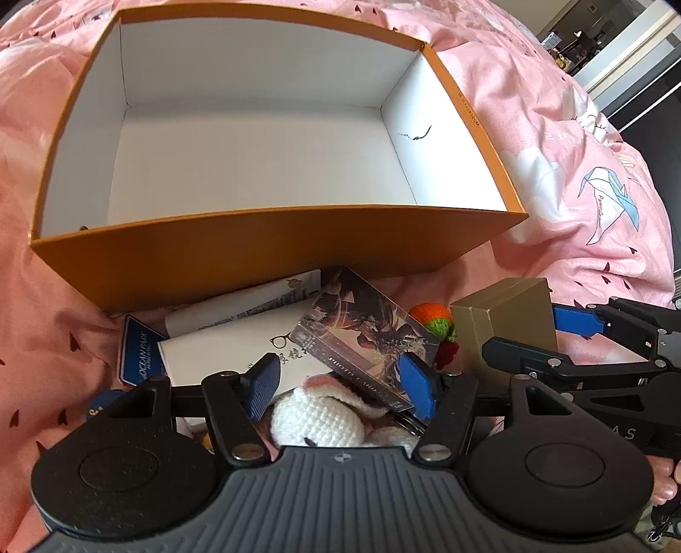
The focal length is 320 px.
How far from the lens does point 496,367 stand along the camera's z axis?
0.162 m

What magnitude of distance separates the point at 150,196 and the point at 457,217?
23.1 cm

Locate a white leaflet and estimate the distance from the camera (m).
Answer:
(243, 306), 0.202 m

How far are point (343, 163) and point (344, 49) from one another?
5.00 inches

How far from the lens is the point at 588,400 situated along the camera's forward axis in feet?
0.305

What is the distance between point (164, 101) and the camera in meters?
0.244

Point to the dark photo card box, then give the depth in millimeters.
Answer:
[362,336], 188 millimeters

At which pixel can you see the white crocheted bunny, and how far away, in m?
(319,419), 0.159 m

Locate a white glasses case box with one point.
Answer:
[213,357]

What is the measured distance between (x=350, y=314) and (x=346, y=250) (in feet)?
0.127

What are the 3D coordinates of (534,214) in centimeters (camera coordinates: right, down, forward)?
(22.3, -8.0, 31.1)

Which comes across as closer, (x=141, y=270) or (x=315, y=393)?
(x=141, y=270)

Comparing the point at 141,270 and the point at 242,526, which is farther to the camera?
the point at 141,270

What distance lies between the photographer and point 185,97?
25.4 cm

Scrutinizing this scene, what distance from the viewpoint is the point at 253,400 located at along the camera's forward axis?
0.098m

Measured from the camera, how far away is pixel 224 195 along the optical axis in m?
0.244

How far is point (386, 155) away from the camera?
32.8cm

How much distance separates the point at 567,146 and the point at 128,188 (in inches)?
19.80

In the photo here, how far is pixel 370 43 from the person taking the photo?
0.258 m

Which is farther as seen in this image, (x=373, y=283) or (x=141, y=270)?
(x=373, y=283)

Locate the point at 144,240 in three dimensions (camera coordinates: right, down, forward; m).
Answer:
(-0.081, -0.018, 0.112)

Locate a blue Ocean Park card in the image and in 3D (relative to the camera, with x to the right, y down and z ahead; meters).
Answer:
(138, 353), at (-0.129, 0.044, 0.168)
